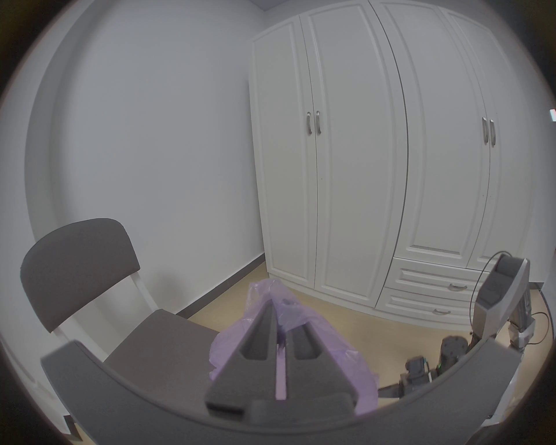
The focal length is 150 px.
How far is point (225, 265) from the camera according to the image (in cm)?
103.9

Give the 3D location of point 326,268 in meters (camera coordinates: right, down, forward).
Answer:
(0.284, 0.259, 0.834)

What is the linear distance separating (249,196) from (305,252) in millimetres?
610

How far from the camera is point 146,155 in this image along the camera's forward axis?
535 millimetres

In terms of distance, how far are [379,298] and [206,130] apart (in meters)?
1.396

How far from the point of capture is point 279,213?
903 mm

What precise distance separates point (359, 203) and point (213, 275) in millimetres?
987

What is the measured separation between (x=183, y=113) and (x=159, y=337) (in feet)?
3.318

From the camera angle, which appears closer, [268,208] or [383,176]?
[383,176]

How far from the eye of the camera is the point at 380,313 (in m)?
0.710

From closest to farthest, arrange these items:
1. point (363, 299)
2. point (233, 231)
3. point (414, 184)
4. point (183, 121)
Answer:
point (414, 184), point (183, 121), point (363, 299), point (233, 231)

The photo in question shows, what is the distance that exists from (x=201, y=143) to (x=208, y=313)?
1.077 meters

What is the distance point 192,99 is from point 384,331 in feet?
5.664

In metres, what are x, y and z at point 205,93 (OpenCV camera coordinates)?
(-0.443, -0.796, 0.679)

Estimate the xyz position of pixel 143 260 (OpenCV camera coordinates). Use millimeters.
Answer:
(-672, 184, 586)

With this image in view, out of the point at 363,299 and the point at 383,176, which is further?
the point at 363,299

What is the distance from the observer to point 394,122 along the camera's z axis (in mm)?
426

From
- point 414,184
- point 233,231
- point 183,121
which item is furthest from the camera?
point 233,231

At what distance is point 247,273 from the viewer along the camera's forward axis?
4.086 feet

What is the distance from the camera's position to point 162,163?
611 millimetres

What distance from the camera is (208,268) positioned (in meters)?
0.922

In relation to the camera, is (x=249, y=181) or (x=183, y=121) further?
(x=249, y=181)

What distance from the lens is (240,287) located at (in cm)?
111.1
